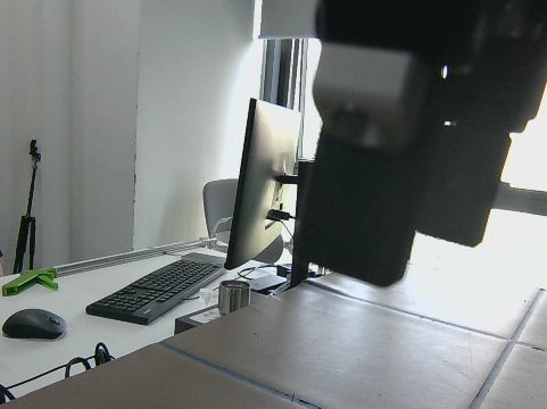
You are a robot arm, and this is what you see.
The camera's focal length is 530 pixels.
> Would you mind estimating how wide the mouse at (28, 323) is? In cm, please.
around 5.3 cm
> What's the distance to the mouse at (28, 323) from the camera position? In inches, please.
around 37.3 in
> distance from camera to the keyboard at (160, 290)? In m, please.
around 1.210 m
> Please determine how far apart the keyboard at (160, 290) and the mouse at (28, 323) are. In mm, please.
around 319 mm
